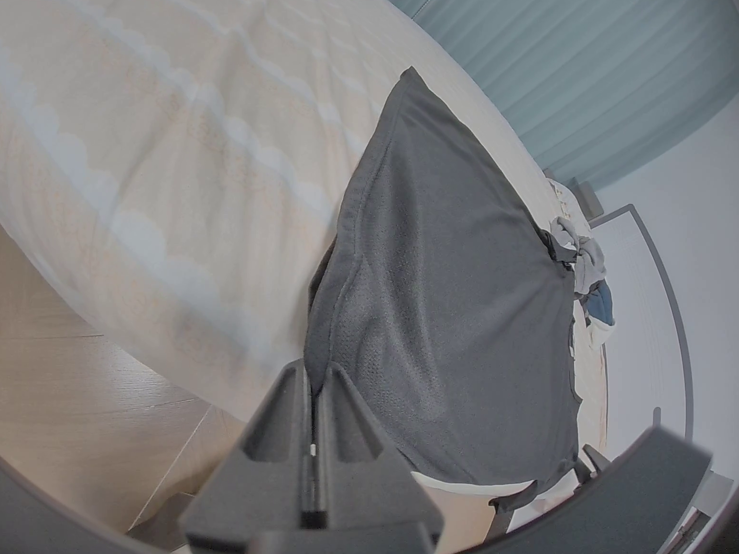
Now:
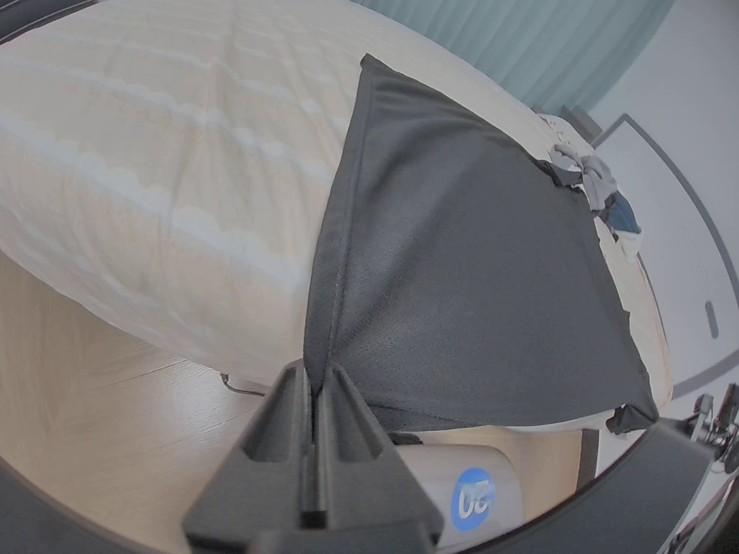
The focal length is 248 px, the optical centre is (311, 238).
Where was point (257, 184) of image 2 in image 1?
[231, 200]
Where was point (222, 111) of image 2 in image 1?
[219, 90]
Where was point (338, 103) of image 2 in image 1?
[360, 116]
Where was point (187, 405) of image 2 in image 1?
[120, 379]
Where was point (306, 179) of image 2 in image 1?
[294, 207]
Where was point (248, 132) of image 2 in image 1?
[243, 125]
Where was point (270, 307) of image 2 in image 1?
[208, 360]
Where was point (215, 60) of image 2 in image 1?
[236, 27]
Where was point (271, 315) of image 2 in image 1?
[207, 368]
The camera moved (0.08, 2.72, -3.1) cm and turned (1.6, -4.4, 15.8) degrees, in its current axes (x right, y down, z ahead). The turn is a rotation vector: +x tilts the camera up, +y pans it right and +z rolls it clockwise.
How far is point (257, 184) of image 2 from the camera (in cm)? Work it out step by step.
Same point in image 1: (231, 200)
Lens distortion: small
With the camera's turn undone = (231, 200) rotated by (-1.6, 4.4, -15.8) degrees = (245, 228)
Parallax in y = 228 - 184 = 44 px
Pixels from centre = 228 - 238 = -10 px
Depth = (focal length * move down - pixels from centre * move ahead) / parallax = (248 * 2.72 - (-10) * (-3.1)) / 44 = (674.56 - 31) / 44 = 643.56 / 44 = 14.6 cm
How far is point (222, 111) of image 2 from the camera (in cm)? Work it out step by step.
Same point in image 1: (219, 90)
Lens distortion: too large to triangulate
Depth by eye ~ 16.6 cm
